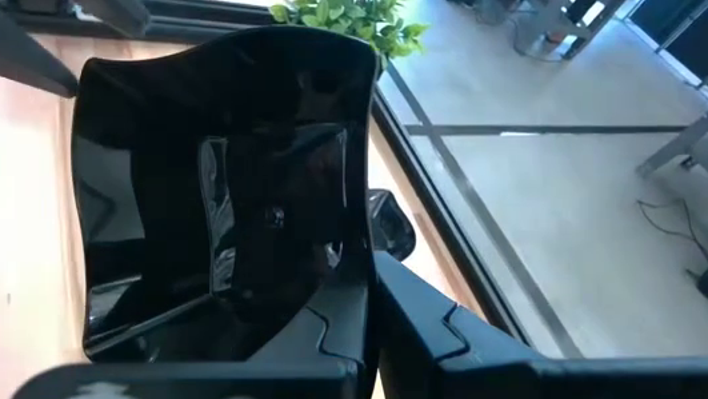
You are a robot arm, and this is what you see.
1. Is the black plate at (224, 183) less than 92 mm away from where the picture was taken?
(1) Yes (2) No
2
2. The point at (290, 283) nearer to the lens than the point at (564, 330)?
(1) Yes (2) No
1
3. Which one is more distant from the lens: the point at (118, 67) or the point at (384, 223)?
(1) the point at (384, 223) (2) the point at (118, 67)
1
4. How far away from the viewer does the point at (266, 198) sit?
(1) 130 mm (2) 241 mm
1
